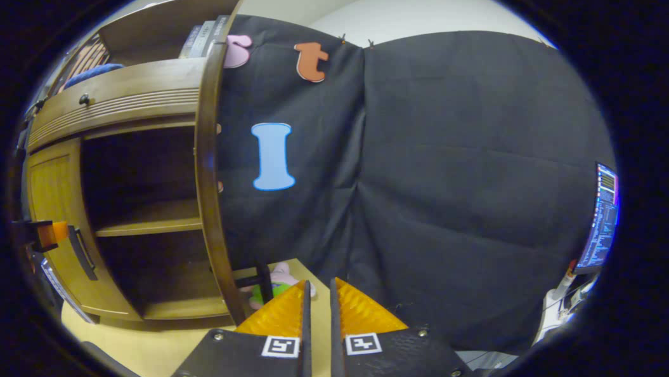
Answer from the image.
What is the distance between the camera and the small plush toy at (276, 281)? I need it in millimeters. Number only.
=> 479
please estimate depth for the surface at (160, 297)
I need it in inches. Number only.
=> 12.1
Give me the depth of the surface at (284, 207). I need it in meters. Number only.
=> 0.755
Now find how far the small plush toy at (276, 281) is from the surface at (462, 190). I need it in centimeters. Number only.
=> 65.4
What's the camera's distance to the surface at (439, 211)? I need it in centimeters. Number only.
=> 64.0
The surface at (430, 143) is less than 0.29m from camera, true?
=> no
